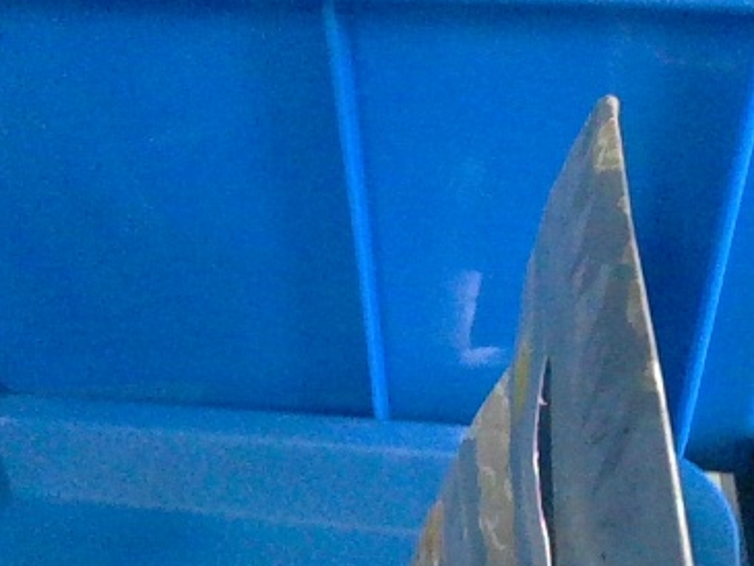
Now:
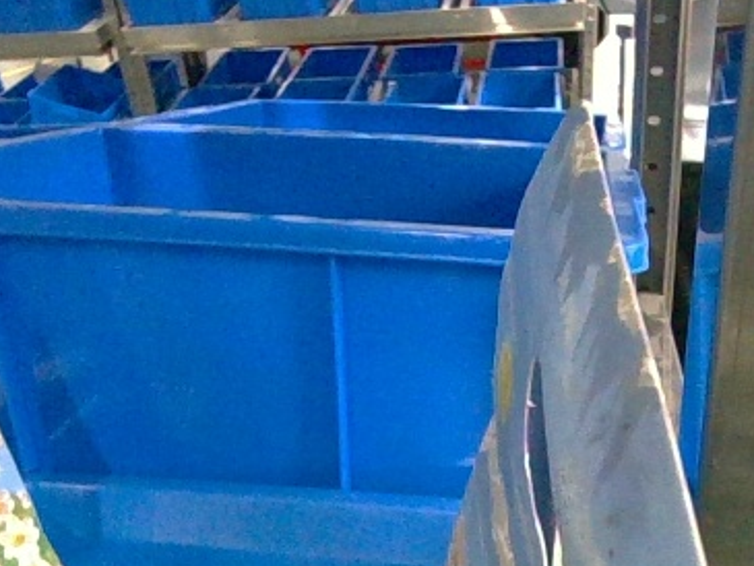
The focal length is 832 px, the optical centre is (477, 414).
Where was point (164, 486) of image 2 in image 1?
[91, 414]
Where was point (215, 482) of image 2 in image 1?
[173, 403]
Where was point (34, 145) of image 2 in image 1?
out of view
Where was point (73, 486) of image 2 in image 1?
out of view
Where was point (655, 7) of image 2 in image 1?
out of view
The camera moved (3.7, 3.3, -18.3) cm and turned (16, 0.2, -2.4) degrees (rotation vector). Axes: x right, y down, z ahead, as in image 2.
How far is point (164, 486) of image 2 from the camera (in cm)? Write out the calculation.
Match in image 1: (91, 414)
Lens distortion: small
Corrected for the turn = (91, 414) rotated by (-16, -0.2, 2.4) degrees = (68, 635)
Disparity in y = 635 - 486 = 149 px
Pixels from centre = 635 - 414 = 221 px
Depth = (focal length × move down - pixels from centre × move ahead) / disparity = (832 × 3.3 - 221 × (-18.3)) / 149 = (2745.6 - (-4044.3)) / 149 = 6789.9 / 149 = 45.6 cm
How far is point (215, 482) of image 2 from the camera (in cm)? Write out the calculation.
Match in image 1: (173, 403)
Lens distortion: small
Corrected for the turn = (173, 403) rotated by (-16, -0.2, 2.4) degrees = (155, 627)
Disparity in y = 627 - 482 = 145 px
Pixels from centre = 627 - 414 = 213 px
Depth = (focal length × move down - pixels from centre × move ahead) / disparity = (832 × 3.3 - 213 × (-18.3)) / 145 = (2745.6 - (-3897.9)) / 145 = 6643.5 / 145 = 45.8 cm
